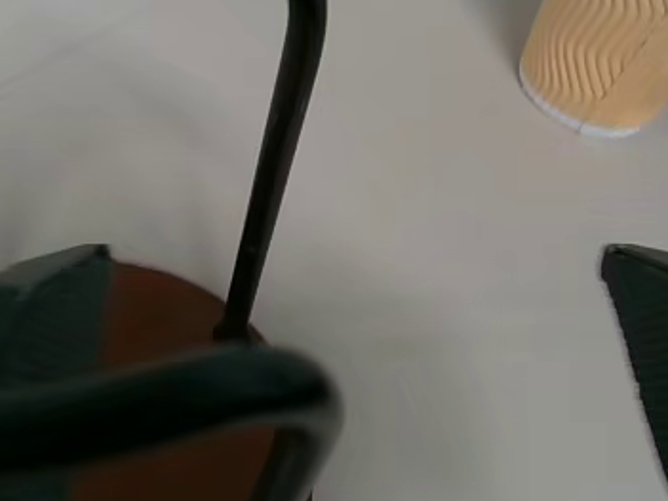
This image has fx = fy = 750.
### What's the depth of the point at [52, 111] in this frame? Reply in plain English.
From where the picture was taken, the point at [52, 111] is about 23.9 cm away.

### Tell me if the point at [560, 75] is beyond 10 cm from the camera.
Yes

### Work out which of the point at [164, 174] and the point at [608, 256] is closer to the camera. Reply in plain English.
Of the point at [608, 256] and the point at [164, 174], the one nearer the lens is the point at [608, 256].

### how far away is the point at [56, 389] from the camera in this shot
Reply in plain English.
The point at [56, 389] sits 8.0 cm from the camera.

